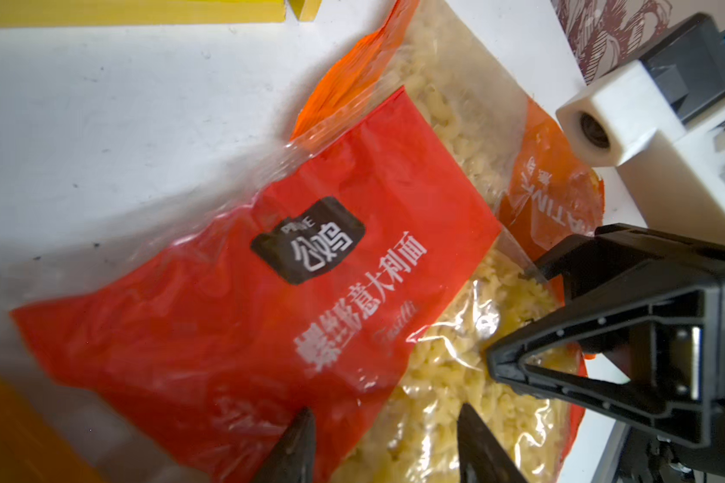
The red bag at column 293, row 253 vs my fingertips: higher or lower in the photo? higher
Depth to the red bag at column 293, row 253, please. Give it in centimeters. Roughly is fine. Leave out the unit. 11
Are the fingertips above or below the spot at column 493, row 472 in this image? above
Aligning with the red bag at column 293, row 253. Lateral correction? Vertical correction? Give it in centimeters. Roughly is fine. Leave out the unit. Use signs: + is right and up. [-4, 4]
